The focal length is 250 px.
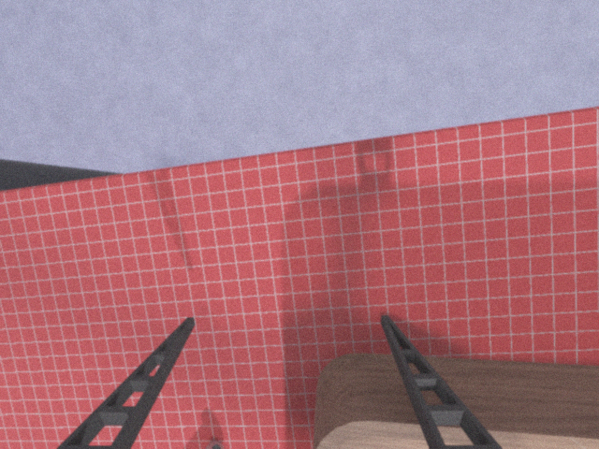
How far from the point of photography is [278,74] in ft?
2.67

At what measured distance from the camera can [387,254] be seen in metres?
0.14

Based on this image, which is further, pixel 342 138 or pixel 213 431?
pixel 342 138

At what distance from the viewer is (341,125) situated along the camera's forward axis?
81.0 centimetres

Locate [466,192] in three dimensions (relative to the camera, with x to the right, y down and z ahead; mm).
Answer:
(89, -17, 135)

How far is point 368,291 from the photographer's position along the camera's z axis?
0.482 feet

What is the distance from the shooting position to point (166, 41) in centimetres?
84.4

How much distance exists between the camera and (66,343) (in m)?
0.17

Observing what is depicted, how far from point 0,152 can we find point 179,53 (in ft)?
2.59

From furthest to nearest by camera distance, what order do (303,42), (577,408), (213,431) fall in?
(303,42) → (213,431) → (577,408)

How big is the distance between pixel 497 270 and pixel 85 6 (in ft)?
4.40

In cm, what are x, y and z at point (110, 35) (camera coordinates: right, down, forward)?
(-63.8, -64.1, 86.2)

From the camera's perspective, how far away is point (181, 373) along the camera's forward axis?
0.17m

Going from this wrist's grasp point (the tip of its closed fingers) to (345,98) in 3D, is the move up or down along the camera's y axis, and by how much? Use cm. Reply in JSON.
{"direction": "up", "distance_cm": 44.9}

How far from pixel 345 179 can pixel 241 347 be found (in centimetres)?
12.1

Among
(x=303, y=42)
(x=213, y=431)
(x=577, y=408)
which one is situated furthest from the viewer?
(x=303, y=42)

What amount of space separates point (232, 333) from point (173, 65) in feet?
3.25

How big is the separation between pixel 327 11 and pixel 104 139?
86.2cm

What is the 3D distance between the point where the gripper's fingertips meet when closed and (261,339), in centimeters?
2.7

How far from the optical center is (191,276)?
0.519ft

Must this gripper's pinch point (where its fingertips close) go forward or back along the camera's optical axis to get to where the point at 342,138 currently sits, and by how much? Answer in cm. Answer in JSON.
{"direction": "forward", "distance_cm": 66.9}

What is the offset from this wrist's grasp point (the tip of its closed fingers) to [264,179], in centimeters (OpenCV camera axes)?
(-1.3, -8.0, 0.2)

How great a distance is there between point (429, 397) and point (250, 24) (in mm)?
1017

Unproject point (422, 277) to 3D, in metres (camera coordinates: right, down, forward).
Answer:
(0.069, 0.030, 0.143)

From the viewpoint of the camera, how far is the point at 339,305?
15.0cm
